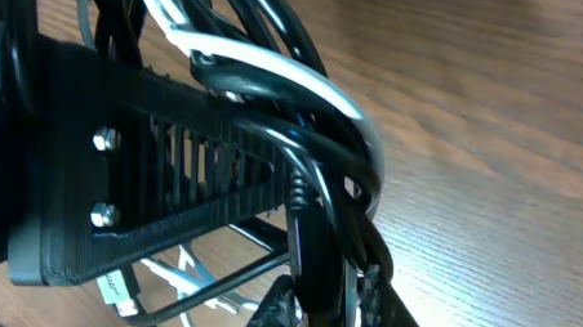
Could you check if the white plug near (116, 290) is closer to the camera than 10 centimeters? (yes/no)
No
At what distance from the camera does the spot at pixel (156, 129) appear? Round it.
12 centimeters
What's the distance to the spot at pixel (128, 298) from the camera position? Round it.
14 centimeters
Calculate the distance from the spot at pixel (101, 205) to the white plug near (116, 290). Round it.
4 centimeters
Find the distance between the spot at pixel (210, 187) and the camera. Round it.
13 centimeters
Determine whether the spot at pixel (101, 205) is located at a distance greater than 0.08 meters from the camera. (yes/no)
Yes
